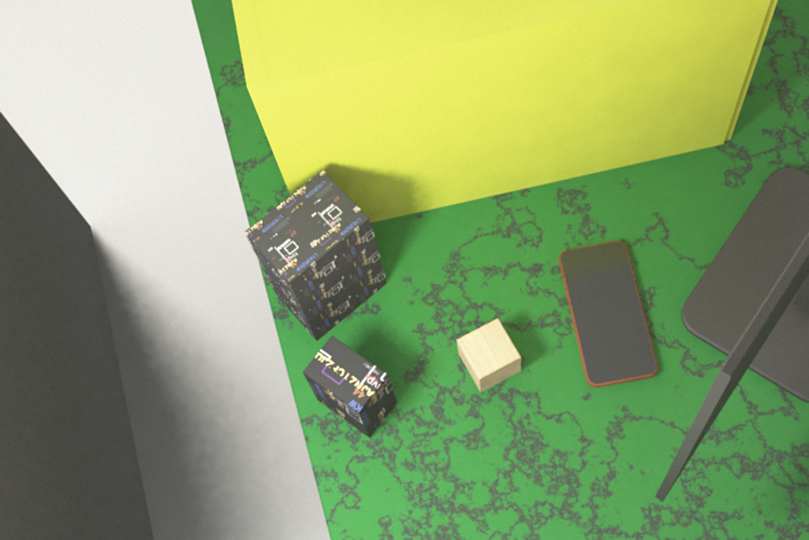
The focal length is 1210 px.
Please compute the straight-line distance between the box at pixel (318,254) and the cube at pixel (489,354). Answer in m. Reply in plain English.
Somewhere around 0.20 meters.
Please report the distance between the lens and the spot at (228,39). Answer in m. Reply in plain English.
Roughly 1.41 meters from the viewpoint.
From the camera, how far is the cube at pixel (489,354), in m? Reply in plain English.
1.19 meters, roughly.
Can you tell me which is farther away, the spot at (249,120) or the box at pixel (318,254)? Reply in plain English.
Farther: the spot at (249,120)
